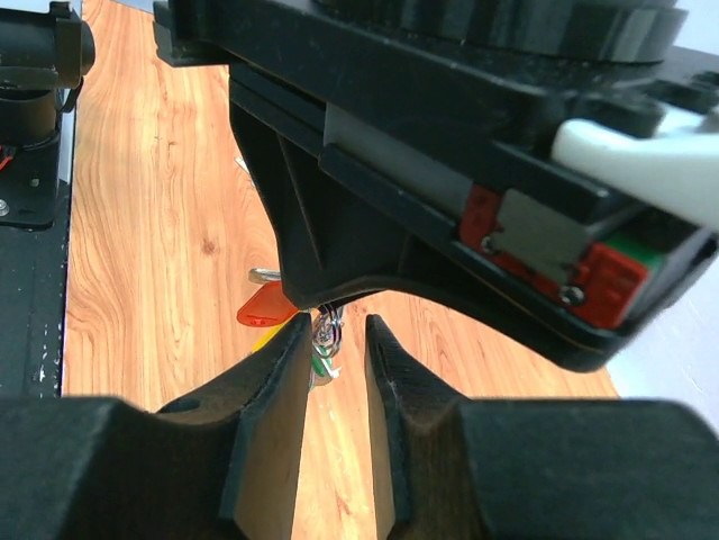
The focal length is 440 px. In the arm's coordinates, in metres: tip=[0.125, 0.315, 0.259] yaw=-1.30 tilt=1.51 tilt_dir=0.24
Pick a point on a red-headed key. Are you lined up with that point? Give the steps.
Red-headed key: at (267, 308)
Where the gripper would land if it went straight down: (337, 324)
Error right in the picture ≈ -0.014 m
Error up in the picture ≈ 0.020 m
Picture right, in the arm's axes = (cos(yaw), sin(yaw)) = (cos(-1.30), sin(-1.30)) = (0.267, -0.964)
Picture up, in the arm's axes = (-sin(yaw), cos(yaw)) = (0.964, 0.267)
Move = error right * picture right + error up * picture up = -0.014 * (0.267, -0.964) + 0.020 * (0.964, 0.267) = (0.016, 0.019) m
Target = tip + move = (0.125, 0.315) + (0.016, 0.019) = (0.141, 0.334) m
Length of the move = sqrt(0.016^2 + 0.019^2) = 0.025 m
Lined up (within 0.02 m)? 0.025 >= 0.02, so no
